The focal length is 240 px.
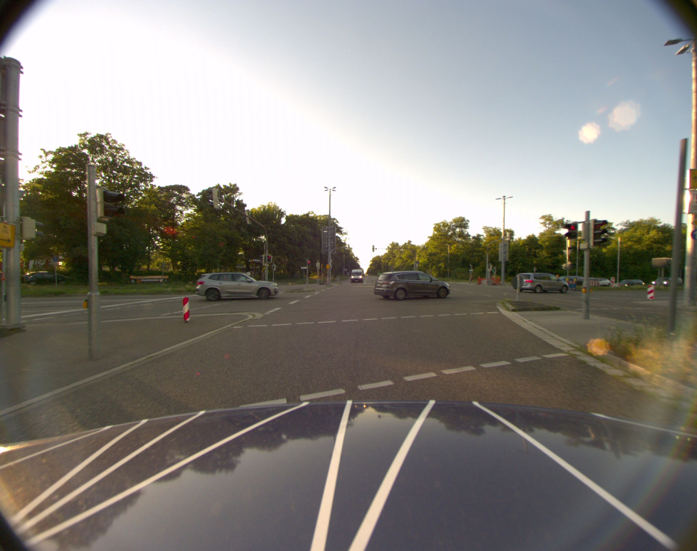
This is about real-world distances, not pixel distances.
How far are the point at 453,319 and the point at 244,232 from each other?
41.7 meters

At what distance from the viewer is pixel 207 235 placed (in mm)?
38031

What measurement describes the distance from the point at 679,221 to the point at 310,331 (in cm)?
755

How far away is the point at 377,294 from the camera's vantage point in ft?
42.8

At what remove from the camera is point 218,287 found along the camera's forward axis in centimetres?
1355

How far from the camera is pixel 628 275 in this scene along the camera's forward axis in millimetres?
57033

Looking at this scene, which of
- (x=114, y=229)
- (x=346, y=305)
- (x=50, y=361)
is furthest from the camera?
(x=114, y=229)

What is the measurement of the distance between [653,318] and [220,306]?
59.3 feet

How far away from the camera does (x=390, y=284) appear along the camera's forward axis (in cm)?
1324

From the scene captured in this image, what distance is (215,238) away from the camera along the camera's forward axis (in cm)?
3794

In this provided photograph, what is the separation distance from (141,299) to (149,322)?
8.58 metres

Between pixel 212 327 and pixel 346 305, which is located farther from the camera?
pixel 346 305

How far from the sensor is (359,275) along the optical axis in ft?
144

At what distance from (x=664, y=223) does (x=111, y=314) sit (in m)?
103

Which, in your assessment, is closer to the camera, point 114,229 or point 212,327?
point 212,327

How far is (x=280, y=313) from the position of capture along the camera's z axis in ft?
33.5

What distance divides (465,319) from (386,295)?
201 inches

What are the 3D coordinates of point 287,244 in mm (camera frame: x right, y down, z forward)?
(-11911, -6389, 46315)

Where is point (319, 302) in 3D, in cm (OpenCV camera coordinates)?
(-170, 138, 1386)

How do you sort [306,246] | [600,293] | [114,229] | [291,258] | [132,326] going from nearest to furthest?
[132,326] → [600,293] → [114,229] → [291,258] → [306,246]

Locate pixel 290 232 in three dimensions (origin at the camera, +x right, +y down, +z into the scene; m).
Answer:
(-12.01, -9.12, 49.25)

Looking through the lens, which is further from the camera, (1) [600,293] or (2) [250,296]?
(1) [600,293]

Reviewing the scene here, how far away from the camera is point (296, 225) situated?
179 ft
